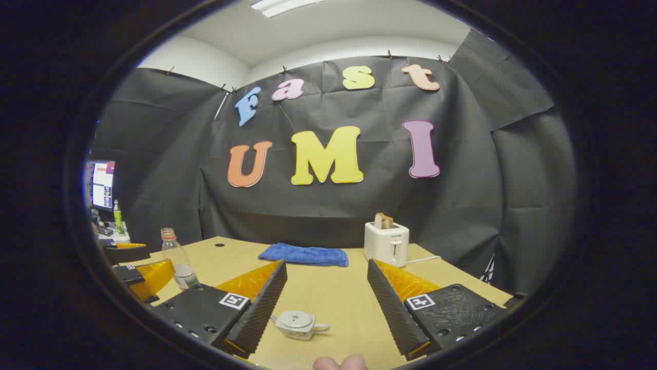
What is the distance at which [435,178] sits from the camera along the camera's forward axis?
61.1 centimetres

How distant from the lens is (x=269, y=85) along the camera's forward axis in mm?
922

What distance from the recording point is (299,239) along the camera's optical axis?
0.756 metres

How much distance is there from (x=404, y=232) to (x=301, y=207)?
480mm

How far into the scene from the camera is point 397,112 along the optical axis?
68.3 centimetres

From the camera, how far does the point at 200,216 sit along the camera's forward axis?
0.812 m

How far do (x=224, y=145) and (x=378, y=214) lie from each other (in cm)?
105.4

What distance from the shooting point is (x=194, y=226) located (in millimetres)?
755

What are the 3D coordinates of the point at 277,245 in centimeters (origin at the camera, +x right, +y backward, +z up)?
(-24.7, -69.0, -29.5)

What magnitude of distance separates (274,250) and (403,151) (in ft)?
2.446

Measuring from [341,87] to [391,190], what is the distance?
0.727 metres

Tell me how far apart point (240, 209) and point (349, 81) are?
1063 mm

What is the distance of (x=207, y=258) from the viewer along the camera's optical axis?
0.463 metres

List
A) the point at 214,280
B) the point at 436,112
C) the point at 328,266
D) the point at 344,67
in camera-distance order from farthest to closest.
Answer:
the point at 344,67 > the point at 436,112 > the point at 328,266 > the point at 214,280

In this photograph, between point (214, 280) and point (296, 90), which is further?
point (296, 90)

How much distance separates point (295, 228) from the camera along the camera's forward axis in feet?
2.483

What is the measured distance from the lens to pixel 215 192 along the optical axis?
0.844m

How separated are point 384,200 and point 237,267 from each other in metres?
0.670

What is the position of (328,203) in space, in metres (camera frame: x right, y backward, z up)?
(-0.008, -0.740, -0.072)

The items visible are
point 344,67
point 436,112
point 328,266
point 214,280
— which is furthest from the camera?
point 344,67

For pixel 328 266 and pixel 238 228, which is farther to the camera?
pixel 238 228

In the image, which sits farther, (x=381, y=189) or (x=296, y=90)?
(x=296, y=90)

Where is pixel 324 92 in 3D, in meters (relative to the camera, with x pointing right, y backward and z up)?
(-0.034, -0.806, 0.645)
